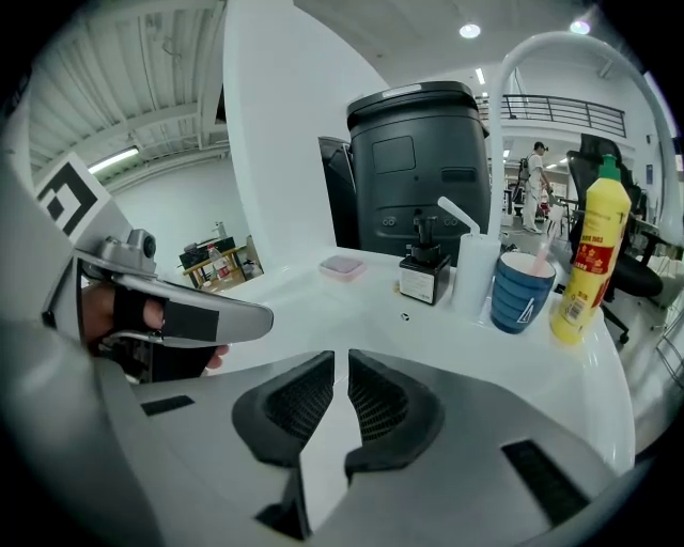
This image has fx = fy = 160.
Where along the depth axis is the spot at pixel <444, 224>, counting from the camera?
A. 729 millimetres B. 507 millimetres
B.
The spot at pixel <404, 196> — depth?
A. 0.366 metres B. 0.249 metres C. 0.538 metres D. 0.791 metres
C.
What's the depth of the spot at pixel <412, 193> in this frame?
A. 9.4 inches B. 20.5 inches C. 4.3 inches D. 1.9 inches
B.
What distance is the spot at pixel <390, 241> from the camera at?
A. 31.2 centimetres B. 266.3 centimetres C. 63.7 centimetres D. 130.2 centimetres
C.
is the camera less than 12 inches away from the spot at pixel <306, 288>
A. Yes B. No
B.
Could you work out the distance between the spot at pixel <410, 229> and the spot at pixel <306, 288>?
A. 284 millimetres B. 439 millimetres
B.
